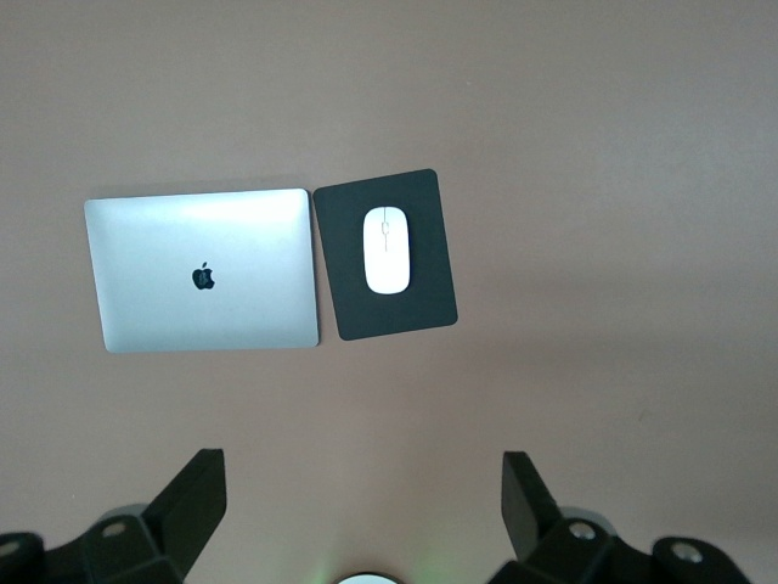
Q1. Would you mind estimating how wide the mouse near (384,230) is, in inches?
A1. 2.3 in wide.

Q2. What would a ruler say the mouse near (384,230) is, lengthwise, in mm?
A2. It measures roughly 111 mm.

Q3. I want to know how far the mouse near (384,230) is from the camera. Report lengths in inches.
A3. Somewhere near 23.6 in.

